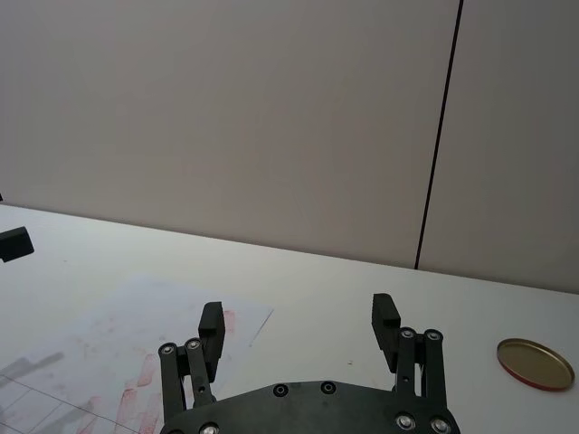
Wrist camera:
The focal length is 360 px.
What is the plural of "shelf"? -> The plural of "shelf" is "shelves".
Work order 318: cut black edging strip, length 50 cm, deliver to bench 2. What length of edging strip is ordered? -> The work order asks for a length of 50 cm.
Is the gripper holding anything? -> No, it's empty.
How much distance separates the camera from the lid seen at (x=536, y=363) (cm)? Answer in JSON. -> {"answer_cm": 35.5}
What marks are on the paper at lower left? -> It has faint reddish smudges and some thin dark lines.
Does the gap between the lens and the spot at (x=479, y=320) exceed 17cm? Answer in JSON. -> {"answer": true}
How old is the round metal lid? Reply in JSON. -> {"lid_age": null, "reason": "cannot be told from the photo"}
